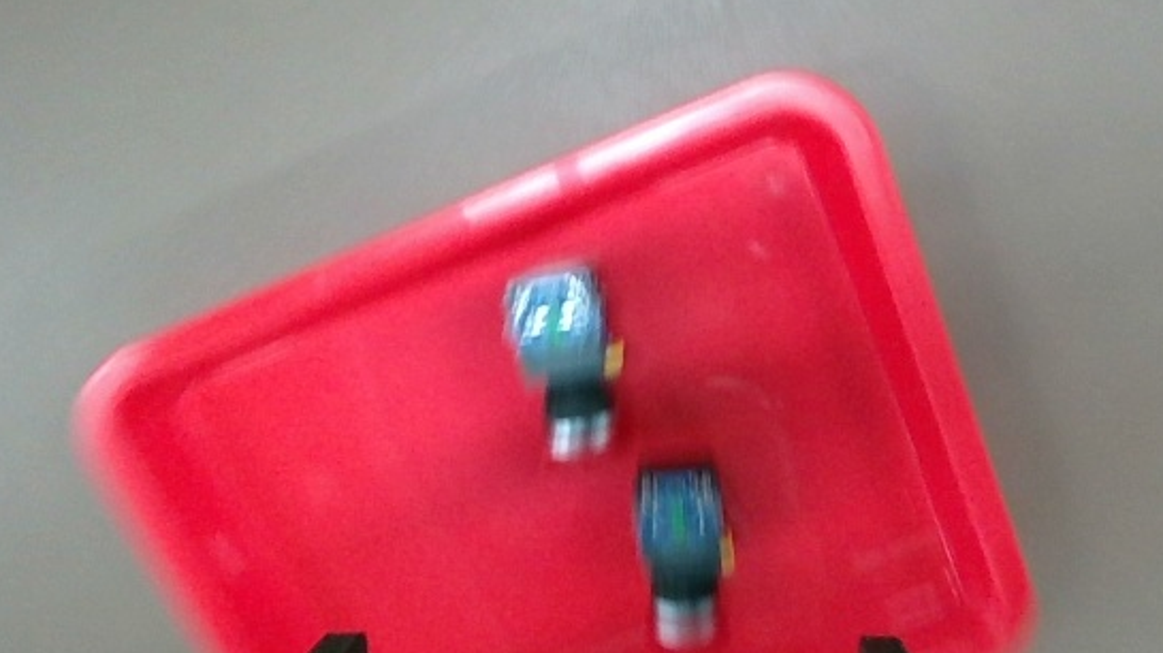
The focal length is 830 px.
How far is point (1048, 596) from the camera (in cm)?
37.5
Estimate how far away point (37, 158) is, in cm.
33.3
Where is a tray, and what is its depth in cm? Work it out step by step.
Pixel: (875, 248)
Edges: (207, 643), (950, 346)
Apparent size = √((950 − 207)² + (643 − 346)²) = 800 px
Physical size ≈ 33.2 cm
Depth = focal length × physical size / apparent size = 830 × 33.2 / 800 = 34.4 cm
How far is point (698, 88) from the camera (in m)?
0.325
